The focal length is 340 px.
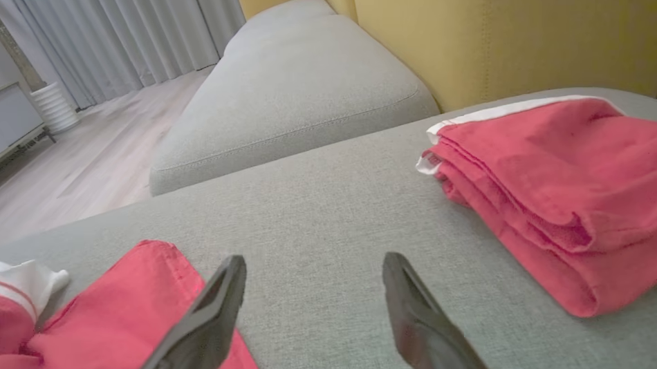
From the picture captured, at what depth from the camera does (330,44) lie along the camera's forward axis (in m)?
0.958

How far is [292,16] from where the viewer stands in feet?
5.924

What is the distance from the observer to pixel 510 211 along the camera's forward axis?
199mm

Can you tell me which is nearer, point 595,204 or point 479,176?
point 595,204

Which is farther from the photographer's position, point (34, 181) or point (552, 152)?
point (34, 181)

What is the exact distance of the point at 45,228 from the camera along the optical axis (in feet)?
4.412

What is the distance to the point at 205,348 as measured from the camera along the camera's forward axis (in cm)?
7.2

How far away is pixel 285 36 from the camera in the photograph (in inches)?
49.41

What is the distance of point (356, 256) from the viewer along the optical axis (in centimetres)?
23.4

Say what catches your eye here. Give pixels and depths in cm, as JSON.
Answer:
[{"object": "yellow upholstered backrest", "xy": [523, 24], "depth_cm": 48.8}, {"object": "grey fabric sofa seat", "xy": [337, 189], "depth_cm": 31.4}]

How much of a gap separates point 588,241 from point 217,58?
12.817 feet

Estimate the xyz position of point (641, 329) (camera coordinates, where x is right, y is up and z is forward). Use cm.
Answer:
(15.2, -6.9, 15.8)

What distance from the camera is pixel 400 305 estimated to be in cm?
8.4

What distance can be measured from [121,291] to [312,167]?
0.219m

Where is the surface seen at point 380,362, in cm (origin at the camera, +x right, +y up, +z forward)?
(2.8, -9.3, 16.9)

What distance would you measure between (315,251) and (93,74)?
4300 millimetres

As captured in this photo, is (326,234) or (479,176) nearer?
(479,176)

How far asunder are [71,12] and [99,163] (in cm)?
236.4
